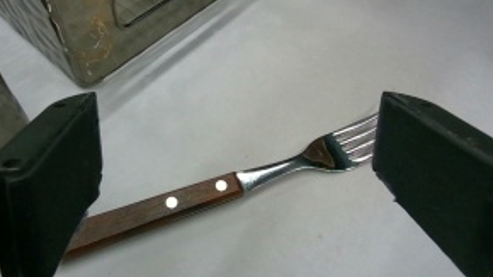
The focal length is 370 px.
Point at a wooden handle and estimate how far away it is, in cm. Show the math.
Pixel: (113, 226)
Edges: (146, 201), (155, 227)
Size in the image = sqrt((155 - 146)**2 + (227 - 201)**2) = 28 px
Real size ~ 1.3 cm
Distance from the camera = focal length * real size / size in the image = 370 * 1.3 / 28 = 17.2 cm
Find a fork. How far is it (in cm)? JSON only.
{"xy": [340, 150], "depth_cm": 21.3}
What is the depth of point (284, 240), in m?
0.18
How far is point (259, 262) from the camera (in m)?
0.18
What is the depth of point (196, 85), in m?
0.25
